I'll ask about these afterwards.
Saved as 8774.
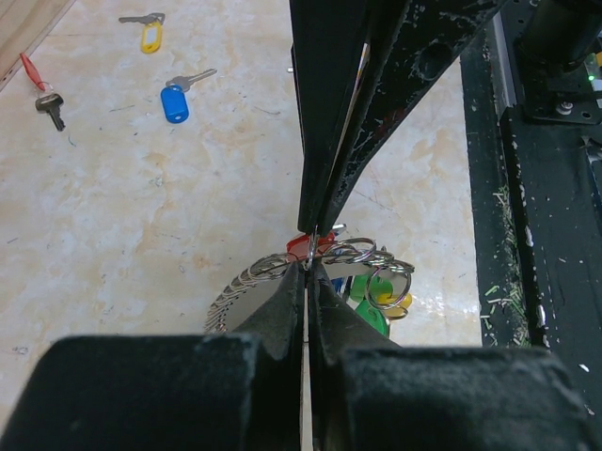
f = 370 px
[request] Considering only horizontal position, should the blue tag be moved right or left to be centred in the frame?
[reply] Right.
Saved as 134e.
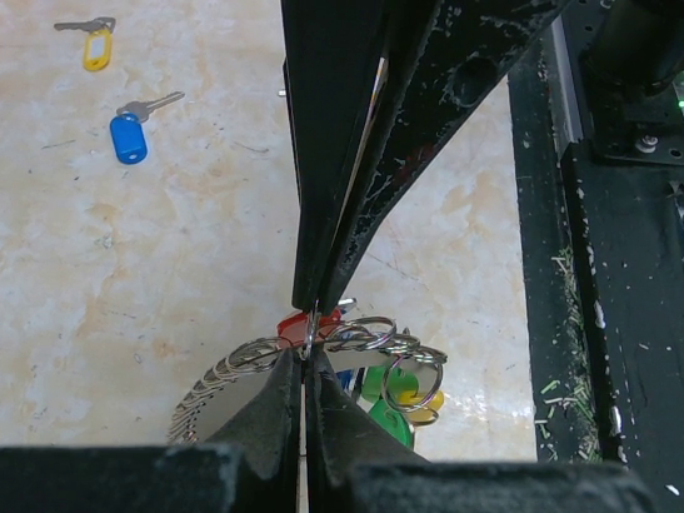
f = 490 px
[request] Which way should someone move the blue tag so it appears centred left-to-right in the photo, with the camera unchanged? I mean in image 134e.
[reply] Right.
